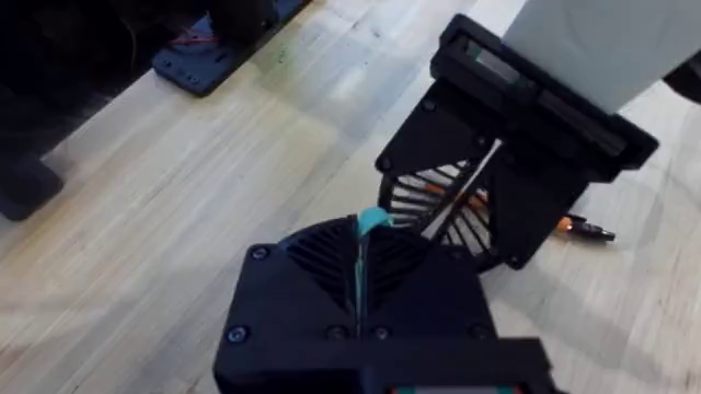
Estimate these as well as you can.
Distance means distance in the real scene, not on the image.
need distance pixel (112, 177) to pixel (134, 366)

around 6 in

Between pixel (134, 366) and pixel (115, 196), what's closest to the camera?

pixel (134, 366)

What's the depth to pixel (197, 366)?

around 11 in

